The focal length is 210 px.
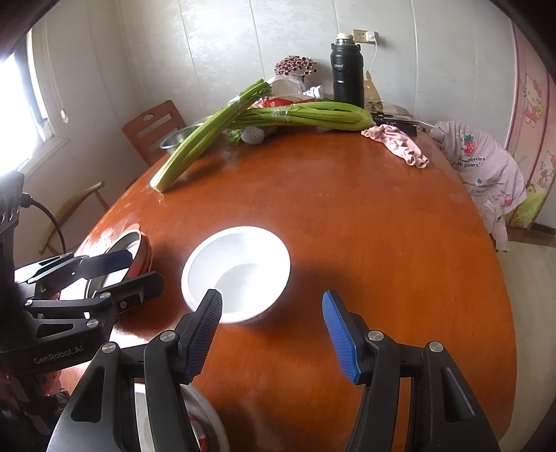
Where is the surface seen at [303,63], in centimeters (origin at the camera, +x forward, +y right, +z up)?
(69.2, 12.6, 74.9)

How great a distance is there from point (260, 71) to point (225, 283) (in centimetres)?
109.7

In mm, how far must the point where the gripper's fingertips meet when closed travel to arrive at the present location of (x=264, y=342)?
98

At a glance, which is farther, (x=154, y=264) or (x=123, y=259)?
(x=154, y=264)

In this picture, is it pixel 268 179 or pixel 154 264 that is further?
pixel 268 179

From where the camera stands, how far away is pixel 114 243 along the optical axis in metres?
0.285

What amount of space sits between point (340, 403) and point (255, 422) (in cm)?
7.9

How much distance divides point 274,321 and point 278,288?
5.5cm

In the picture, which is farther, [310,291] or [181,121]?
[181,121]

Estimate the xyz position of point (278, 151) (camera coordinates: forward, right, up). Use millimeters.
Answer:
(471, 10, 202)

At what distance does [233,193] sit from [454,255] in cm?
37.7

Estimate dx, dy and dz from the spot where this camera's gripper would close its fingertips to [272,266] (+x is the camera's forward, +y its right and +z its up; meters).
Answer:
(0.101, -0.003, 0.007)

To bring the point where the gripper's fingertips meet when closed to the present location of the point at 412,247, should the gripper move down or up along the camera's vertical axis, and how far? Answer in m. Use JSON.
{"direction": "up", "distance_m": 0.024}

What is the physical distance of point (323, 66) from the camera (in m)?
0.756

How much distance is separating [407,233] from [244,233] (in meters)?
0.223

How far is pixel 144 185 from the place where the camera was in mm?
491

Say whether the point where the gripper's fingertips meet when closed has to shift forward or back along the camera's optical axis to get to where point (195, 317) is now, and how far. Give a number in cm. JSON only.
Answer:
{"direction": "back", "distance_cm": 4.0}

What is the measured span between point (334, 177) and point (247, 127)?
0.275m

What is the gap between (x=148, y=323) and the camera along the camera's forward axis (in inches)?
8.86

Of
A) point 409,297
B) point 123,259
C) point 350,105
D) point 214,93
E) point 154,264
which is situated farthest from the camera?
point 214,93

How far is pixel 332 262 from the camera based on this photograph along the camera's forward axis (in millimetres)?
251

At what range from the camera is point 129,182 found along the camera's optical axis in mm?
1113

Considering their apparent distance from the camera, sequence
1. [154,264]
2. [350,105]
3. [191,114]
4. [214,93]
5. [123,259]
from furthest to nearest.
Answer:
[191,114]
[214,93]
[350,105]
[154,264]
[123,259]

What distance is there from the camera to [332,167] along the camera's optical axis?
1.292 ft

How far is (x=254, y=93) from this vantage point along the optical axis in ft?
1.545

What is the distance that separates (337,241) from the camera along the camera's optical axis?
272 mm

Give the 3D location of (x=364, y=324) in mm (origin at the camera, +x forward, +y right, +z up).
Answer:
(85, 40, -38)
